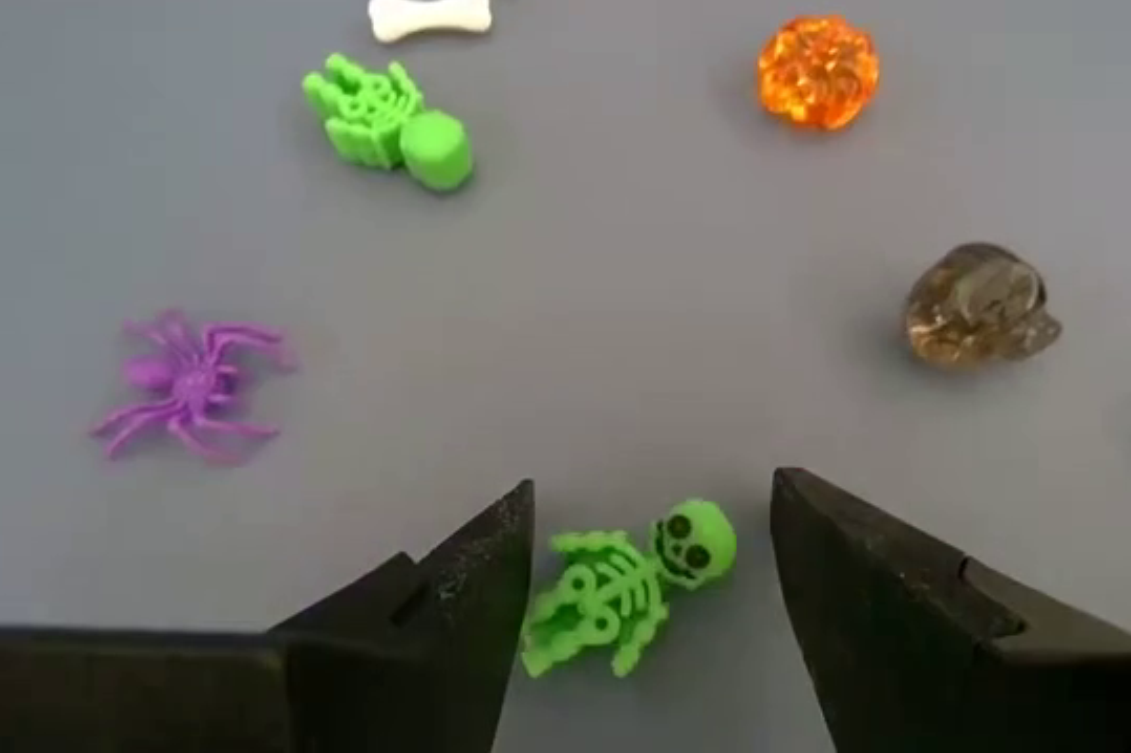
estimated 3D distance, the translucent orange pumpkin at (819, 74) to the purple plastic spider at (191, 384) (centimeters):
11.7
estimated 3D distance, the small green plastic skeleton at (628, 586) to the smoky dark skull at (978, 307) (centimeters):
6.9
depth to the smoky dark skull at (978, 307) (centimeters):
10.5
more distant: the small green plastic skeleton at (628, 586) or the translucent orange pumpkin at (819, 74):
translucent orange pumpkin
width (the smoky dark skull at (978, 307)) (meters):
0.022
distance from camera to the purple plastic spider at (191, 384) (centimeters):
10.4
